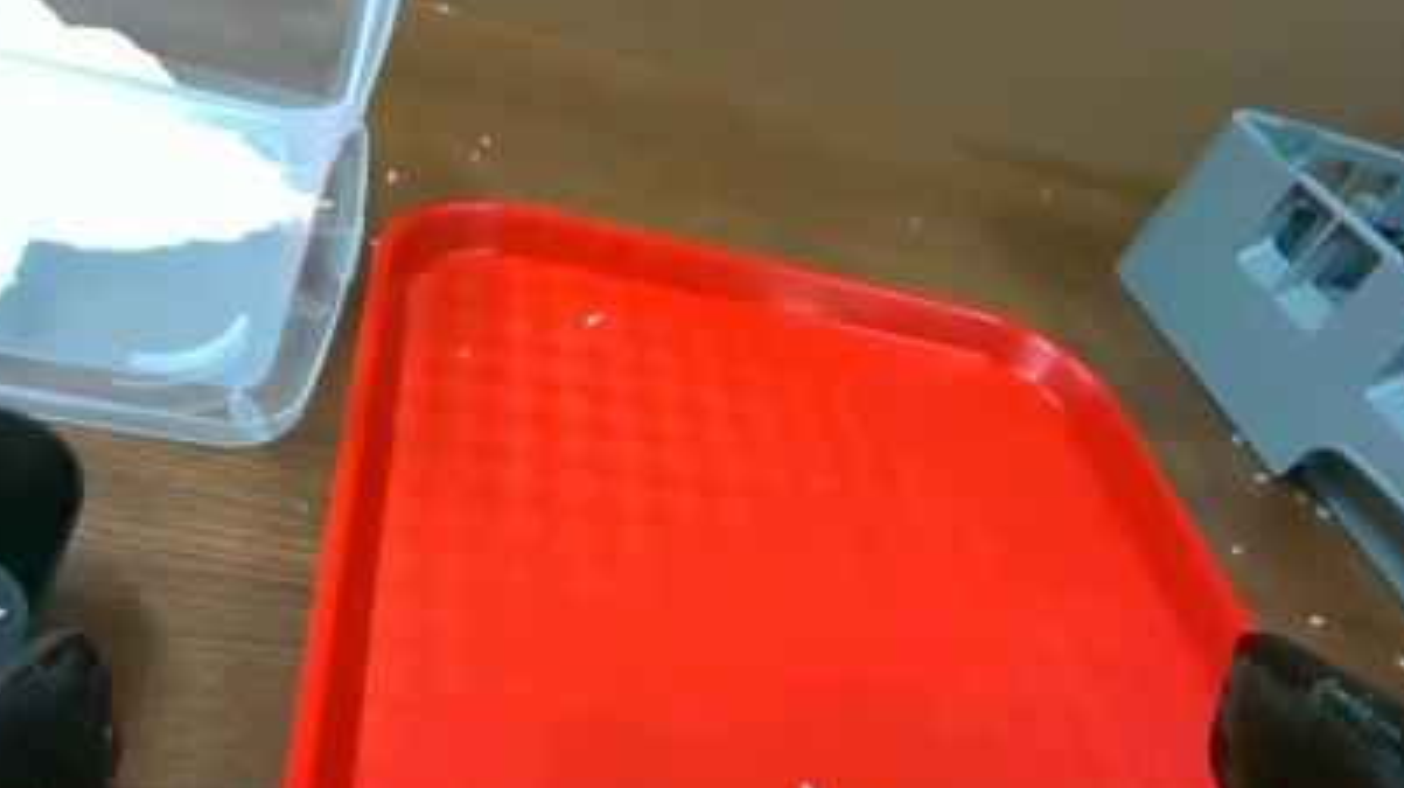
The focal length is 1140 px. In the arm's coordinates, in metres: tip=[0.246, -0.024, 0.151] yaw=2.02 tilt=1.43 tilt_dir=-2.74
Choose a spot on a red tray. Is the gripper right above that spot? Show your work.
Red tray: pixel (779, 614)
Where the gripper would land: below the picture
Gap right in the picture ≈ 0.089 m
Gap up in the picture ≈ 0.160 m
Picture right, in the arm's axes = (cos(yaw), sin(yaw)) = (cos(2.02), sin(2.02)) = (-0.434, 0.901)
Picture up, in the arm's axes = (-sin(yaw), cos(yaw)) = (-0.901, -0.434)
Move = gap right × picture right + gap up × picture up = 0.089 × (-0.434, 0.901) + 0.160 × (-0.901, -0.434) = (-0.183, 0.011) m
Target = tip + move = (0.246, -0.024) + (-0.183, 0.011) = (0.063, -0.013) m
Distance to move = √((-0.183)² + 0.011²) = 0.183 m
Lined up (within 0.02 m)? 0.183 ≥ 0.02, so no
